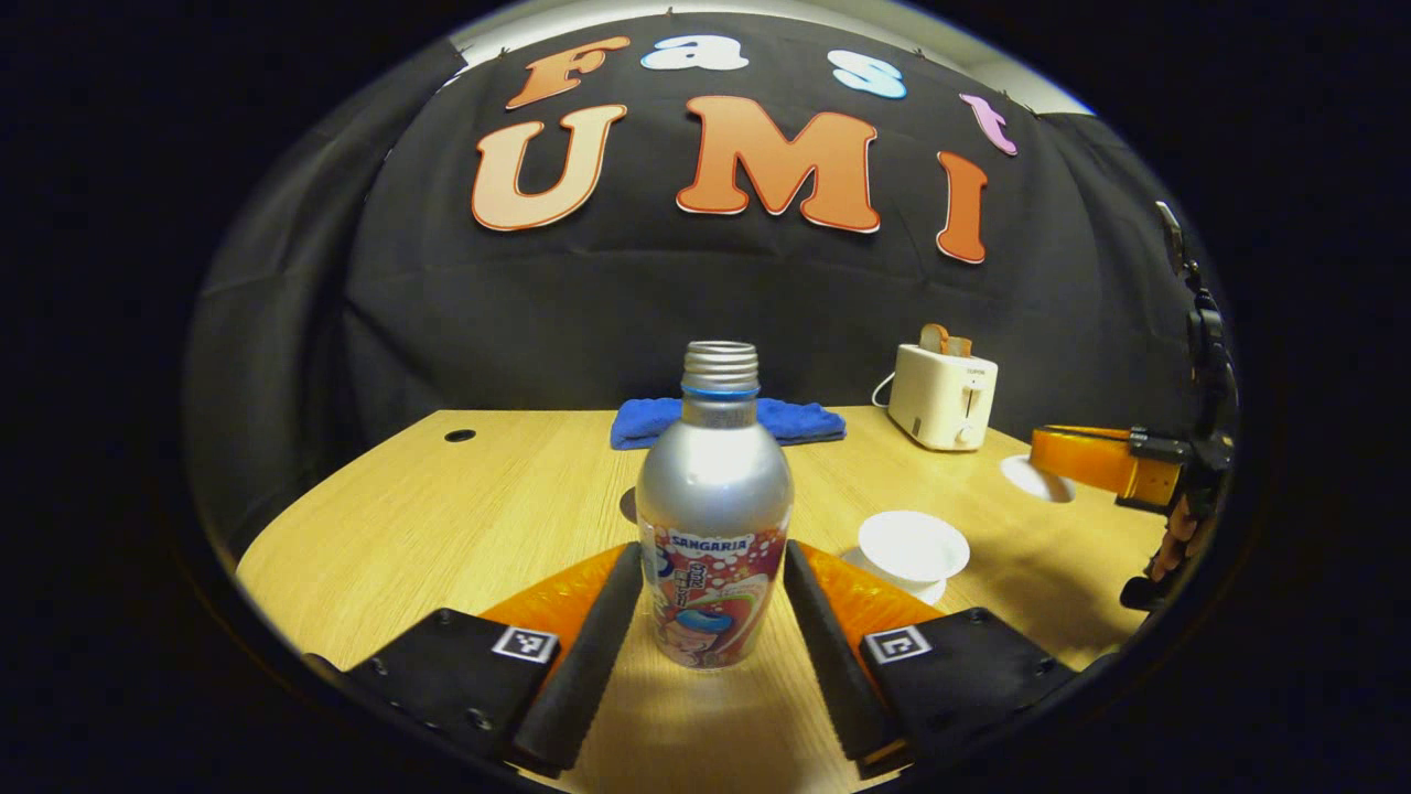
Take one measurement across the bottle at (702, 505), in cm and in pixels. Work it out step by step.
Physical size ≈ 5.5 cm
Endpoints: (636, 505), (790, 505)
Apparent size = 790 - 636 = 154 px
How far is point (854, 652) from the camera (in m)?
0.066
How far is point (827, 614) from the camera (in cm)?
8.7
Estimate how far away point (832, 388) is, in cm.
65.8
